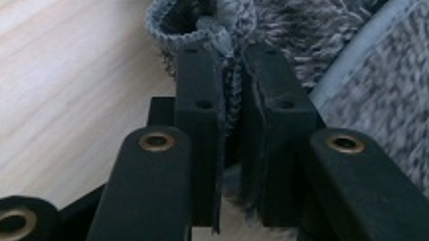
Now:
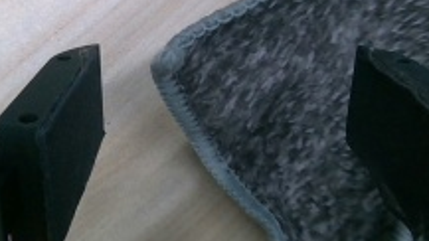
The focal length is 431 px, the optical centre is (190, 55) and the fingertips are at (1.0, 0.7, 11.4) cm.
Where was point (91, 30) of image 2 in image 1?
[6, 167]
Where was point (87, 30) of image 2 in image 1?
[2, 167]
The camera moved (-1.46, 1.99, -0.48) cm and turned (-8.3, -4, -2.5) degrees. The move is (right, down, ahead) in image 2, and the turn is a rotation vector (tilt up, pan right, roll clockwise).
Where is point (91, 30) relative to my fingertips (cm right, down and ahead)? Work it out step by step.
In image 1: (6, 167)
Lens distortion: small
With the camera's turn undone = (6, 167) rotated by (8.3, 4, 2.5) degrees = (42, 93)
Shift in y = 93 - 30 = 63 px
Pixels from centre = 93 - 55 = 38 px
Depth = (focal length · move down - pixels from centre · move ahead) / shift = (431 · 1.99 - 38 · (-0.48)) / 63 = (857.69 - (-18.24)) / 63 = 875.93 / 63 = 13.9 cm
Right of the camera = (x - centre x) · depth / focal length = (91 - 190) · 13.9 / 431 = -3.2 cm
Down from the camera = (y - centre y) · depth / focal length = (30 - 55) · 13.9 / 431 = -0.8 cm
Offset = (right, down, depth) - fingertips = (-3.2, -0.8, 13.9) - (1.0, 0.7, 11.4) = (-4.2, -1.5, 2.5) cm
Between the fingers? no
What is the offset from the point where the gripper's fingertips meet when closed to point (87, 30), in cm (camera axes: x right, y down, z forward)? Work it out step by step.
In image 1: (2, 167)
Lens distortion: small
With the camera's turn undone = (2, 167) rotated by (8.3, 4, 2.5) degrees = (38, 93)
Shift in y = 93 - 30 = 63 px
Pixels from centre = 93 - 55 = 38 px
Depth = (focal length · move down - pixels from centre · move ahead) / shift = (431 · 1.99 - 38 · (-0.48)) / 63 = (857.69 - (-18.24)) / 63 = 875.93 / 63 = 13.9 cm
Right of the camera = (x - centre x) · depth / focal length = (87 - 190) · 13.9 / 431 = -3.3 cm
Down from the camera = (y - centre y) · depth / focal length = (30 - 55) · 13.9 / 431 = -0.8 cm
Offset = (right, down, depth) - fingertips = (-3.3, -0.8, 13.9) - (1.0, 0.7, 11.4) = (-4.3, -1.5, 2.5) cm
Between the fingers? no
